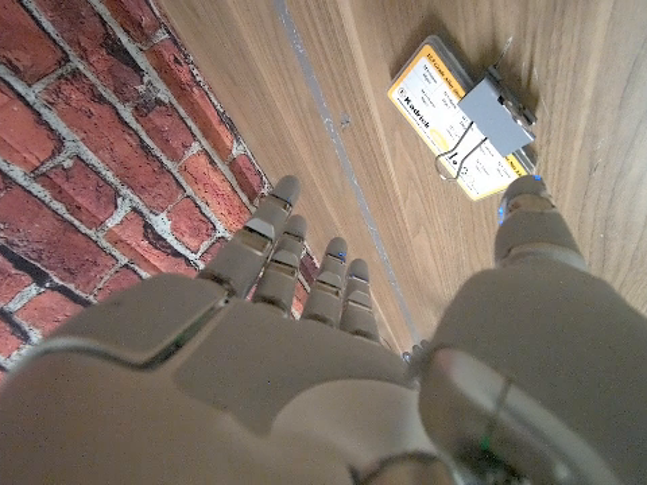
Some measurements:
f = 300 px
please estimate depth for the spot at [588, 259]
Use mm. About 257 millimetres
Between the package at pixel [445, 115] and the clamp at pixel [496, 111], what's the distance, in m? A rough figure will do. About 0.05 metres
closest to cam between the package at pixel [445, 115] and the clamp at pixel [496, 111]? The clamp
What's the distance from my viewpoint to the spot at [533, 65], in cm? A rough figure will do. About 19 centimetres
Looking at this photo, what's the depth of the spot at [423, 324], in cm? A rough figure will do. About 62 centimetres
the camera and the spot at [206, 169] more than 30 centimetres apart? Yes
